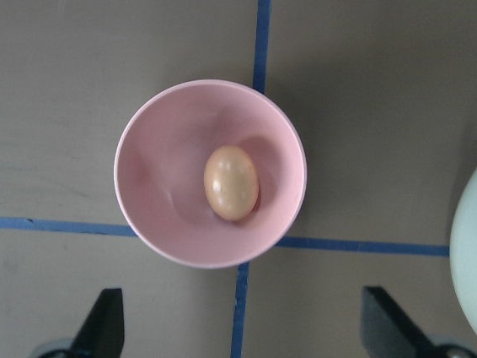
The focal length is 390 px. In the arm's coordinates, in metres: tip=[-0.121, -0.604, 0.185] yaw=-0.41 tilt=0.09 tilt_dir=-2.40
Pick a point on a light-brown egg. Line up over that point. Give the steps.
Light-brown egg: at (230, 176)
Going straight down, the gripper lands at: (232, 200)
Offset right in the picture ≈ -0.001 m
Offset up in the picture ≈ 0.018 m
Picture right, in the arm's axes = (cos(yaw), sin(yaw)) = (cos(-0.41), sin(-0.41)) = (0.917, -0.399)
Picture up, in the arm's axes = (-sin(yaw), cos(yaw)) = (0.399, 0.917)
Move = offset right × picture right + offset up × picture up = -0.001 × (0.917, -0.399) + 0.018 × (0.399, 0.917) = (0.006, 0.017) m
Goal = tip + move = (-0.121, -0.604) + (0.006, 0.017) = (-0.115, -0.587) m
Length of the move = √(0.006² + 0.017²) = 0.018 m
Lined up already (within 0.02 m)? 0.018 < 0.02, so yes
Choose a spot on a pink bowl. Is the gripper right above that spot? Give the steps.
Pink bowl: at (168, 140)
Going straight down, the gripper lands at: (232, 200)
Offset right in the picture ≈ -0.050 m
Offset up in the picture ≈ 0.043 m
Picture right, in the arm's axes = (cos(yaw), sin(yaw)) = (cos(-0.41), sin(-0.41)) = (0.917, -0.399)
Picture up, in the arm's axes = (-sin(yaw), cos(yaw)) = (0.399, 0.917)
Move = offset right × picture right + offset up × picture up = -0.050 × (0.917, -0.399) + 0.043 × (0.399, 0.917) = (-0.029, 0.059) m
Goal = tip + move = (-0.121, -0.604) + (-0.029, 0.059) = (-0.150, -0.545) m
Length of the move = √((-0.029)² + 0.059²) = 0.066 m
Lined up (within 0.02 m)? 0.066 ≥ 0.02, so no
